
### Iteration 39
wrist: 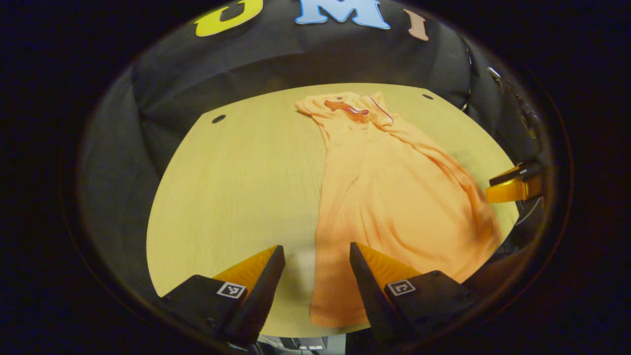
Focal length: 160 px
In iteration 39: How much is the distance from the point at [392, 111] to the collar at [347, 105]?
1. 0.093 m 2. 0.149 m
2

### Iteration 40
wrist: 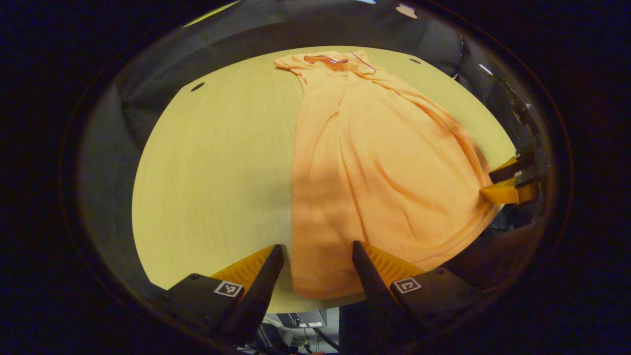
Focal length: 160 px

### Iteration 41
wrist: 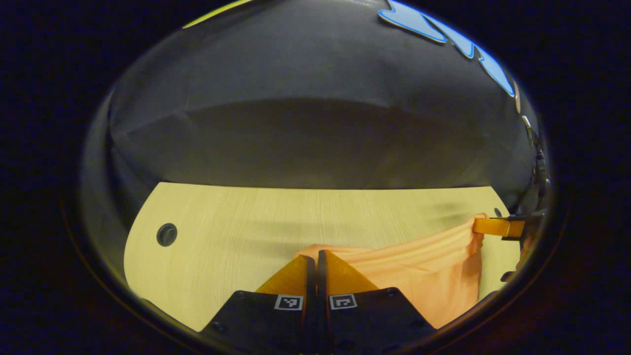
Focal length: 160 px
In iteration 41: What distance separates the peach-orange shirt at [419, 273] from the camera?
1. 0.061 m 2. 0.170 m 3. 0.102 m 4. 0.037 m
2
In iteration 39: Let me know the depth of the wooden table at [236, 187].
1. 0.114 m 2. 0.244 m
2
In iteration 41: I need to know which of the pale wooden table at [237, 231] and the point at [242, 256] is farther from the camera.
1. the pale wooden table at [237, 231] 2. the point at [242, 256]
1
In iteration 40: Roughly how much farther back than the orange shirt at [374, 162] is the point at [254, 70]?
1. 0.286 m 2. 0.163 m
2
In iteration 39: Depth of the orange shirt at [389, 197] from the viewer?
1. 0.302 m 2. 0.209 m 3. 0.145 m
2
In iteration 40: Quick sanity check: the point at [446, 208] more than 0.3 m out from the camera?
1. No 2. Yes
1
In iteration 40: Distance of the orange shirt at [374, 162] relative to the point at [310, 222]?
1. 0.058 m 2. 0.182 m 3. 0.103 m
3
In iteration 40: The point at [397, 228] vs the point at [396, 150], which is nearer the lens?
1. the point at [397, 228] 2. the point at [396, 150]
1
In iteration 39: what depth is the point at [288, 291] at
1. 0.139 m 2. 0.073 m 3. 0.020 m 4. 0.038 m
1
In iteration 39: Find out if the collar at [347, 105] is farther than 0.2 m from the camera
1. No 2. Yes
2
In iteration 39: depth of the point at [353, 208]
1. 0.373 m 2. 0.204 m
2
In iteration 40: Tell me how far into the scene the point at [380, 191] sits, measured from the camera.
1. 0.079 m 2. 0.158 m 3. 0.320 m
2
